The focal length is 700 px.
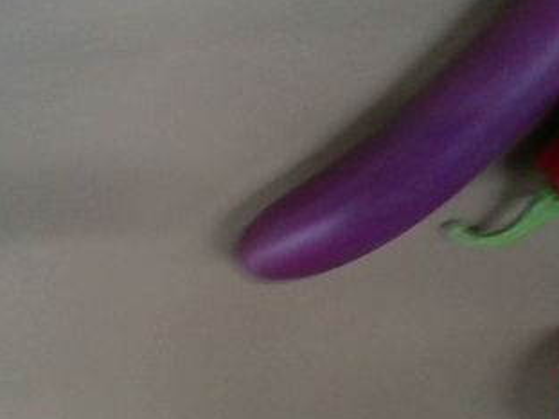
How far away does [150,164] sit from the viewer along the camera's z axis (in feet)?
1.004

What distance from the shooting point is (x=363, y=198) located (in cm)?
28.3

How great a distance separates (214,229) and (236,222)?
0.011 metres

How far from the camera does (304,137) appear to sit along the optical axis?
0.993 ft

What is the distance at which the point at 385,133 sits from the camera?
28.4cm

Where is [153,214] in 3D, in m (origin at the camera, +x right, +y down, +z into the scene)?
(-0.059, 0.002, 0.318)

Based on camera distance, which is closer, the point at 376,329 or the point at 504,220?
the point at 504,220

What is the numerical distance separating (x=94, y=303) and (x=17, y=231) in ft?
0.173

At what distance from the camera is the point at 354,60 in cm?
28.7

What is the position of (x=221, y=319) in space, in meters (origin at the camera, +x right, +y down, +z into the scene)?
(-0.029, 0.055, 0.348)

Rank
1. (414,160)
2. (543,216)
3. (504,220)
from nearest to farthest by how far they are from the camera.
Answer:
(414,160) → (543,216) → (504,220)

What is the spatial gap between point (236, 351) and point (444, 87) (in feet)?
0.556

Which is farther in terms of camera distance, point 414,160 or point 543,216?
point 543,216

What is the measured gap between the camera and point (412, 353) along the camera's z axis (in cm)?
35.9

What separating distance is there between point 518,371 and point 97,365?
21.6 centimetres

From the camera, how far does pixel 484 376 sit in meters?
0.368

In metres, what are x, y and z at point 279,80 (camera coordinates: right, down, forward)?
(-0.001, -0.054, 0.289)

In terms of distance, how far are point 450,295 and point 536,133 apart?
87 millimetres

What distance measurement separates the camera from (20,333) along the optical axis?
35.0 centimetres

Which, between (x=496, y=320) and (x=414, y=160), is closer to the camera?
(x=414, y=160)

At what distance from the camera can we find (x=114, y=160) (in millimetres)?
305

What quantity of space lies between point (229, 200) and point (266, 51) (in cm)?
7.1

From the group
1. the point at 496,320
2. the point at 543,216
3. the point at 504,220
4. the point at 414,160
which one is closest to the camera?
the point at 414,160
